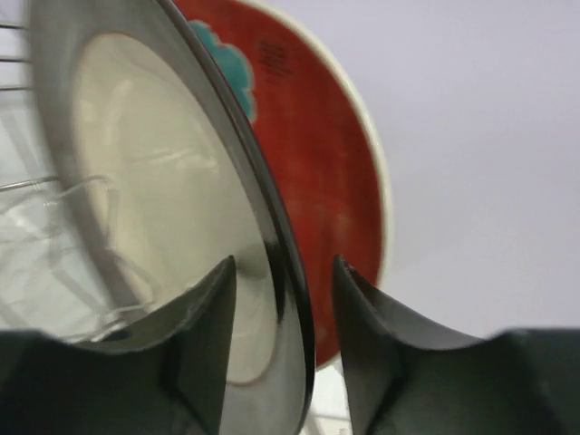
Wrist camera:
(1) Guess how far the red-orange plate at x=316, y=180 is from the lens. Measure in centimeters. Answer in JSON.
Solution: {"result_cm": 16.1}
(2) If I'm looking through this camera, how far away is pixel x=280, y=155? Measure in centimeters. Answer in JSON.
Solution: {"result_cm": 17.0}
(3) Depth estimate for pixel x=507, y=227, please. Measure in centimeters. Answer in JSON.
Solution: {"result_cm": 20.6}
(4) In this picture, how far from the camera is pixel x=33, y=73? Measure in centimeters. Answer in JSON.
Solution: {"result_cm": 19.7}
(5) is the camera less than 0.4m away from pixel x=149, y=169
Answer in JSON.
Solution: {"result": true}
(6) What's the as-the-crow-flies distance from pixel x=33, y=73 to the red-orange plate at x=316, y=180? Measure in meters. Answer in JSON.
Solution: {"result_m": 0.173}
